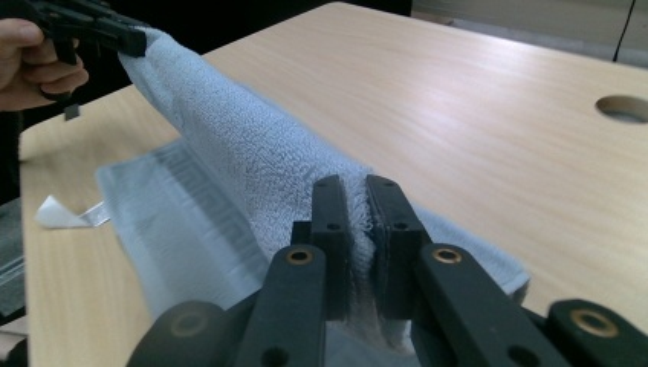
What distance is there between the point at 93,318 and the point at 254,196 in cm?
19.8 cm
What distance is there between the point at 356,178 and the point at 54,57 in cm?
34.7 cm
What distance is there between the point at 335,279 and the point at 445,184 in cm?
23.2 cm
